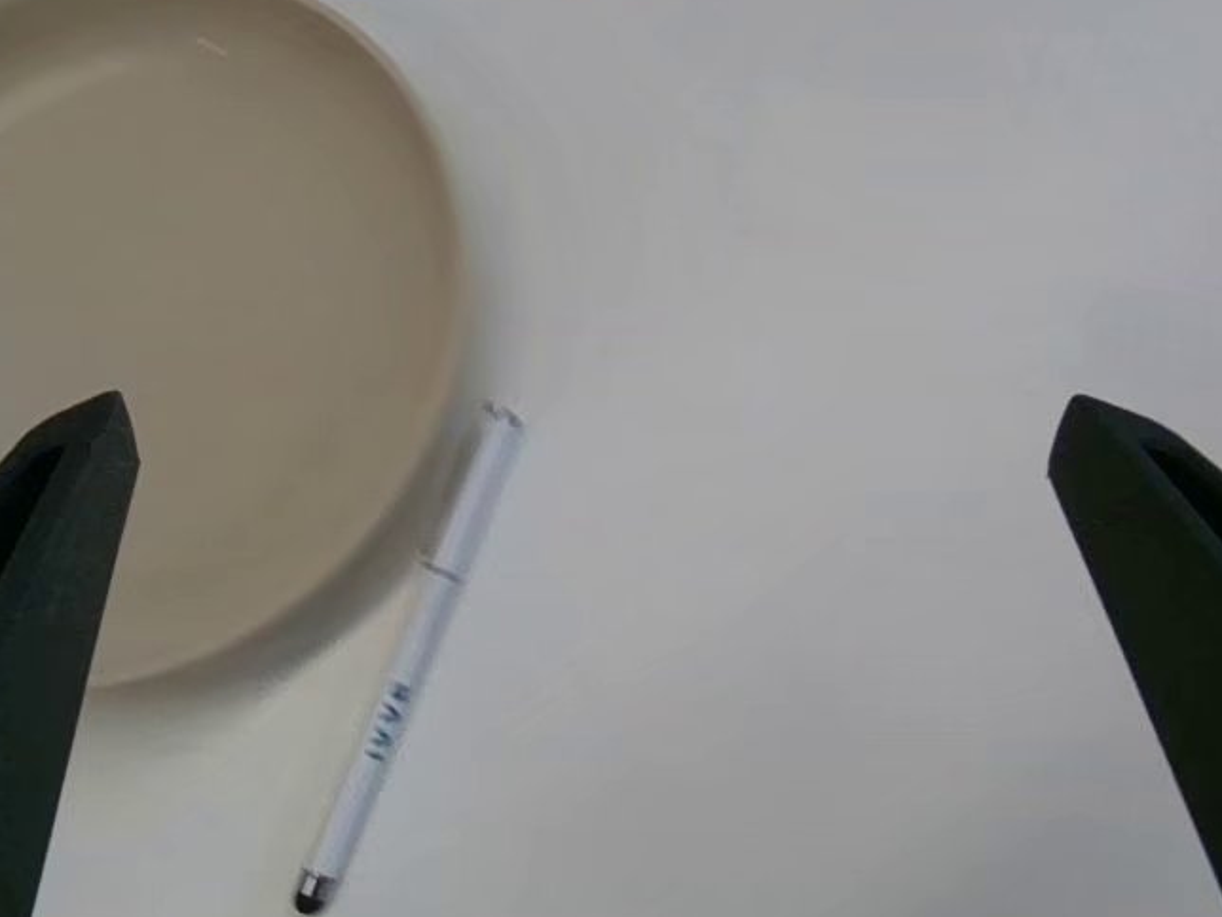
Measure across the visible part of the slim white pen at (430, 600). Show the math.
Actual size ≈ 14.0 cm
Edges: (308, 914), (506, 408)
Size in the image = √((506 − 308)² + (914 − 408)²) = 543 px
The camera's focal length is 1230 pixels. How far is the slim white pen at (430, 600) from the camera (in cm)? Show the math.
Distance = focal length × actual size ÷ size in the image = 1230 × 14.0 ÷ 543 = 31.7 cm
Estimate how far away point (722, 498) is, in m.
0.322
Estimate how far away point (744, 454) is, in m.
0.324
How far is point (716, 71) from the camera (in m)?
0.353
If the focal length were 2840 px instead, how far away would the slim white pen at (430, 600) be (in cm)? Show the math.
Distance = focal length × actual size ÷ size in the image = 2840 × 14.0 ÷ 543 = 73.2 cm
